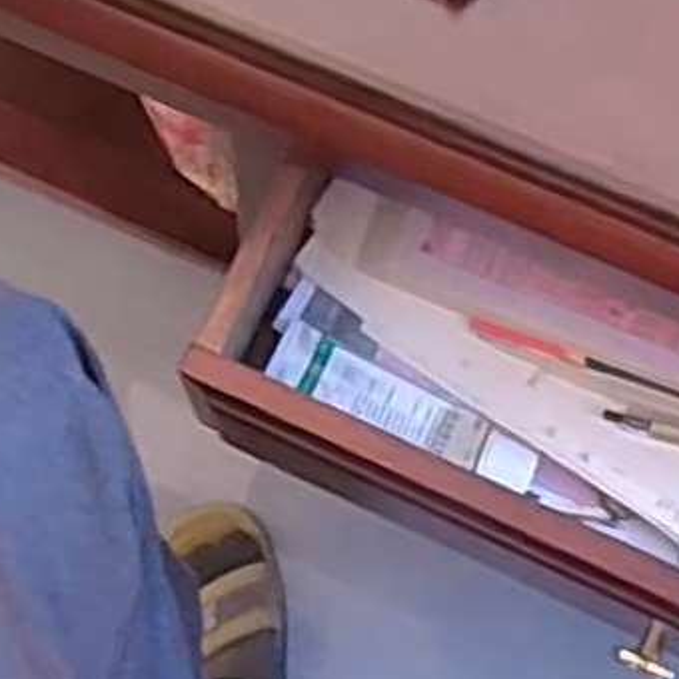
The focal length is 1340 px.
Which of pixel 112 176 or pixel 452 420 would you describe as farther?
pixel 112 176

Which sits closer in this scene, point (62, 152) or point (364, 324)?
point (364, 324)

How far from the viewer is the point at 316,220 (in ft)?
2.112

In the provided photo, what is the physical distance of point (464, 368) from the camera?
0.649m

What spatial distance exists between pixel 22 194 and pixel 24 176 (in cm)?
1.8

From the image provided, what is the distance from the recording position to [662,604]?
1.855ft

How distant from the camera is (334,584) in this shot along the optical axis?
4.071ft

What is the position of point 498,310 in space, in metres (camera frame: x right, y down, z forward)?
(0.075, -0.014, 0.643)

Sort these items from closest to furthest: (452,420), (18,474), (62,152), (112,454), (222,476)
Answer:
1. (18,474)
2. (112,454)
3. (452,420)
4. (62,152)
5. (222,476)

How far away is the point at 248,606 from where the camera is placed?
881 millimetres

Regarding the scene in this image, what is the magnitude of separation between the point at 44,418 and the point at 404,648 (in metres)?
0.808

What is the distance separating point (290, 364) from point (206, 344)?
9.3 cm

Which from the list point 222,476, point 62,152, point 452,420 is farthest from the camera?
point 222,476

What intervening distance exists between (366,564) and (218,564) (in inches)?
13.48

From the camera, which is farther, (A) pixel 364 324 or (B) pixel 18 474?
(A) pixel 364 324

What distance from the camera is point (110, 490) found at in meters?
0.534

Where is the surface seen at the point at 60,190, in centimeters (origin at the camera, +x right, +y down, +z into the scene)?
(-21.7, -11.5, 103.2)

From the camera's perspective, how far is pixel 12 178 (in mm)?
1008

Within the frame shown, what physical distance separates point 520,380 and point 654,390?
6.2 centimetres

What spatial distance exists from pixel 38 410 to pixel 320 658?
0.788 metres

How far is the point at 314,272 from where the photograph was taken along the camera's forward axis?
0.647m

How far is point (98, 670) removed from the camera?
499 mm

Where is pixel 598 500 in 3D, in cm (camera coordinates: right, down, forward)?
(12.2, 7.5, 65.0)
